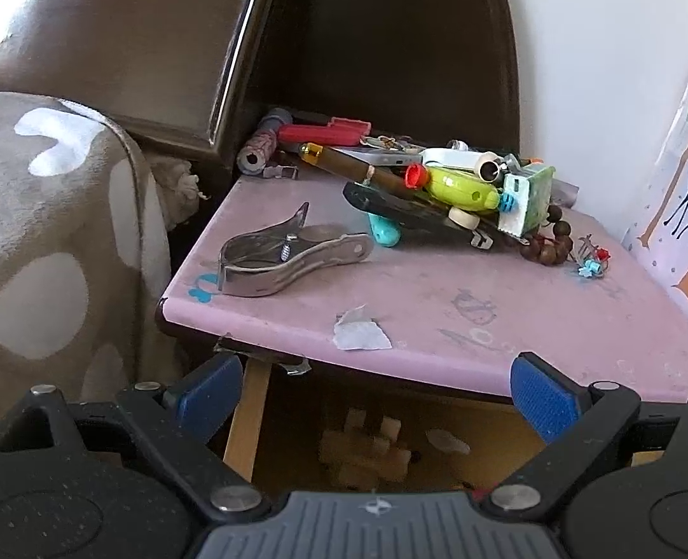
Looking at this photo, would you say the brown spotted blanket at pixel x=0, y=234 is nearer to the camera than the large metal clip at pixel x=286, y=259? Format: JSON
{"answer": true}
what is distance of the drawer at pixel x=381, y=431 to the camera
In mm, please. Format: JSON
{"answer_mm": 297}
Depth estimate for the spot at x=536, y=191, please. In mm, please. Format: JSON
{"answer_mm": 377}
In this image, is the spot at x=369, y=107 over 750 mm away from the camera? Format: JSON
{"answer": false}
